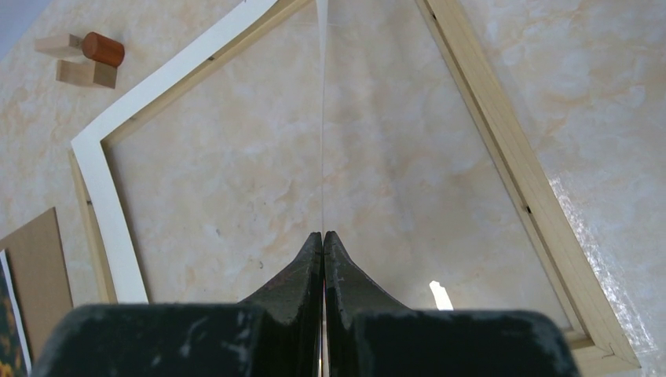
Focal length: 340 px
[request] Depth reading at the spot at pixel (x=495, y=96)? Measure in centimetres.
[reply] 21.6
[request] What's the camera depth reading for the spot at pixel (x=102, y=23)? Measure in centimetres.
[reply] 40.8
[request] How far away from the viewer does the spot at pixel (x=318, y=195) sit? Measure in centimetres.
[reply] 27.8
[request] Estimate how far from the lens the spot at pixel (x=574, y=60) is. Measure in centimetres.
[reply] 20.7
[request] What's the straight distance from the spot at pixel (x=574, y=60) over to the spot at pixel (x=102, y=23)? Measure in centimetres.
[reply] 49.0
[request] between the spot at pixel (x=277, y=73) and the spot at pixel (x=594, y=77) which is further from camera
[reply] spot at pixel (x=277, y=73)
